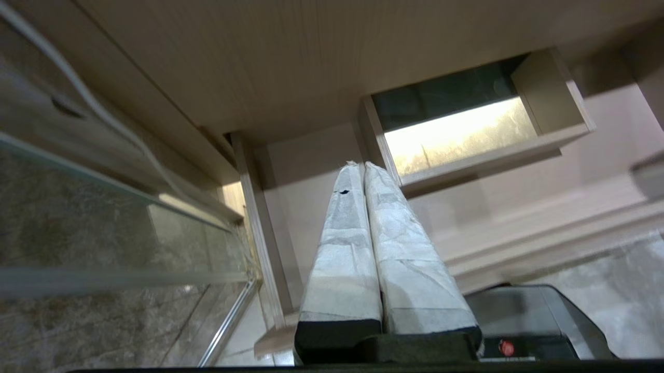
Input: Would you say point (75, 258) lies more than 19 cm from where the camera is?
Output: Yep
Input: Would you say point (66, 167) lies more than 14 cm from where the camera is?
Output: Yep
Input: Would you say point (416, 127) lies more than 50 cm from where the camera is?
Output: Yep
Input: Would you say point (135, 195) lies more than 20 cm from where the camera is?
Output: Yep
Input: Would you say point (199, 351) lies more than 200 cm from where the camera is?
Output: Nope
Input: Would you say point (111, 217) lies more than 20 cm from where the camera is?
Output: Yep
